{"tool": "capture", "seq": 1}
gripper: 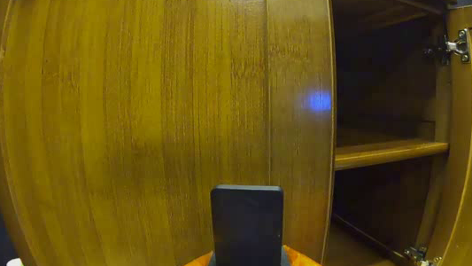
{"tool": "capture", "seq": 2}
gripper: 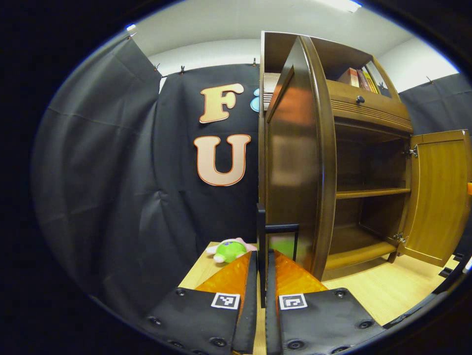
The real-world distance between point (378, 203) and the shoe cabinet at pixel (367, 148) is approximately 12.9 inches.
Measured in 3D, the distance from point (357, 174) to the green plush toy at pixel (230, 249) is 29.2 inches.
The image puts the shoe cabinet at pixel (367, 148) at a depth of 22.7 inches.
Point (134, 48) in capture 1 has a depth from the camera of 6.5 inches.
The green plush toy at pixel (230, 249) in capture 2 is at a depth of 24.2 inches.
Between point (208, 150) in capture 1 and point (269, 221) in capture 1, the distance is 2.8 inches.
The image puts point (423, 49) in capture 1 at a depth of 13.7 inches.
